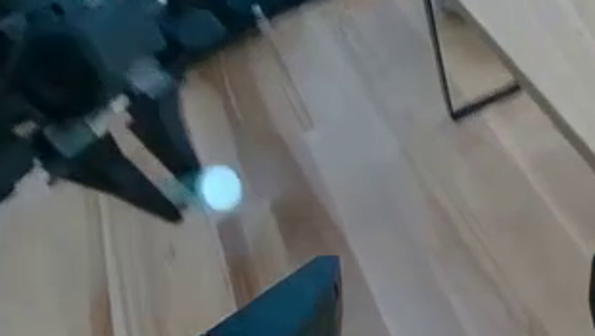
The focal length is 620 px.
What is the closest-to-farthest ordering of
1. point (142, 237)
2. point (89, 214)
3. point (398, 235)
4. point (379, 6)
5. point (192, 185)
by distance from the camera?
point (192, 185)
point (398, 235)
point (142, 237)
point (89, 214)
point (379, 6)

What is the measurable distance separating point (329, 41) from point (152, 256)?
0.820 feet

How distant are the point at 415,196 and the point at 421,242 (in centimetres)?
4.0

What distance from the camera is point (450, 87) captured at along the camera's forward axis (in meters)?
0.501

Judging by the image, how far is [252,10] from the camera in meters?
0.619

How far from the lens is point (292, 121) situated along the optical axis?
1.760ft

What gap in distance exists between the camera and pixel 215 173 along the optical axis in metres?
0.420

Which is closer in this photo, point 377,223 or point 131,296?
point 377,223

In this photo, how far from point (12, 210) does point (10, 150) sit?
262 millimetres

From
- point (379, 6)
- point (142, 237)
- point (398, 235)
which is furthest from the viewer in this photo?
point (379, 6)

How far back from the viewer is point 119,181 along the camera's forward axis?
0.365 metres

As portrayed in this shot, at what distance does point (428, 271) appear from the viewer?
403 mm

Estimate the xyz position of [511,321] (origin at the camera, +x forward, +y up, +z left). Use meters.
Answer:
(0.362, -0.094, -0.130)

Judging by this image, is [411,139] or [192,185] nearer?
[192,185]

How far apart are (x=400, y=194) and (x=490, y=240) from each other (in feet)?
0.258

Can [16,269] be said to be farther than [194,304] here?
Yes

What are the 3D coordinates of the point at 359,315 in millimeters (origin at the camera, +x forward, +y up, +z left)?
(401, -96, -41)

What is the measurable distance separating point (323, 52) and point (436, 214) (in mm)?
218

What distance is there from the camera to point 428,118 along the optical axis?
0.489 m

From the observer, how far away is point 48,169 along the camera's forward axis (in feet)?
1.123

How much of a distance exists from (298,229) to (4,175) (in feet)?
0.634

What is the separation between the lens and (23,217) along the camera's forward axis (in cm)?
56.8

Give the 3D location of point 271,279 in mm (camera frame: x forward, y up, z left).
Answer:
(444, -78, 16)
